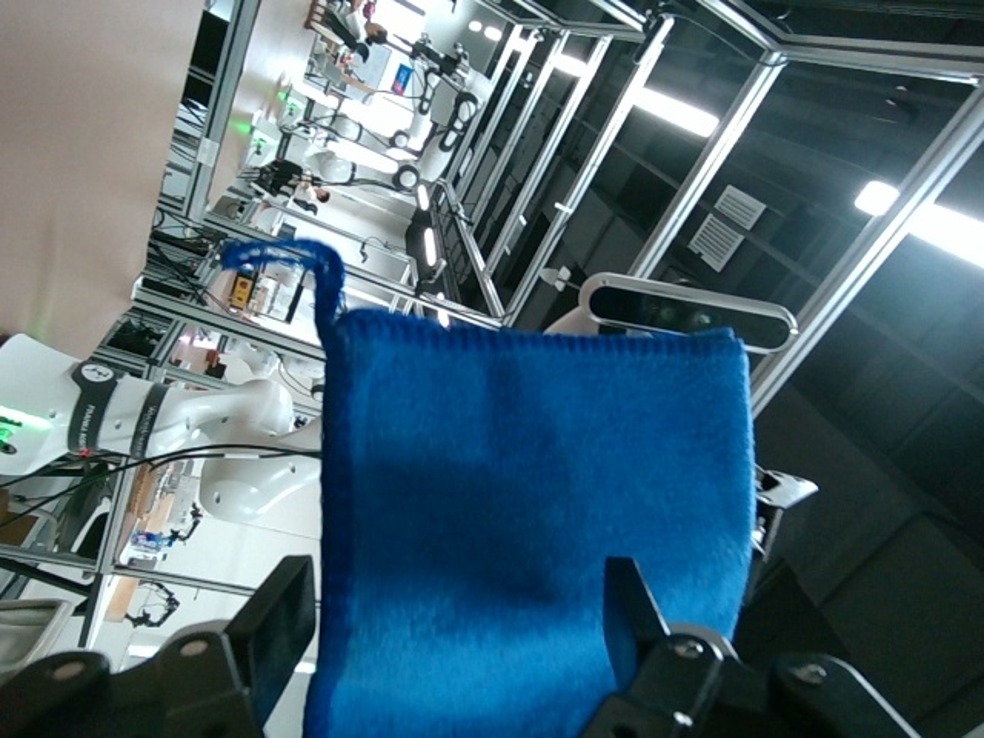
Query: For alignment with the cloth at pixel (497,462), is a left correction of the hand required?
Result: no
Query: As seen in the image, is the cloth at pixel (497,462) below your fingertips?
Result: no
